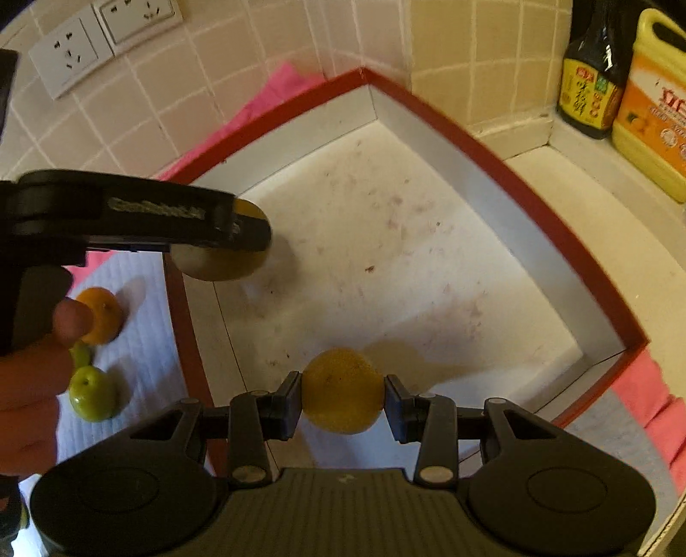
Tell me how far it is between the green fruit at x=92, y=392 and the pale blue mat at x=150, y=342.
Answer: 2.9 inches
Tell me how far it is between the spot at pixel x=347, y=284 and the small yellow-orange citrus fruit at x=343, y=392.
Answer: 4.6 inches
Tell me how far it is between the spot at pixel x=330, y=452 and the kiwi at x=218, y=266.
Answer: 5.1 inches
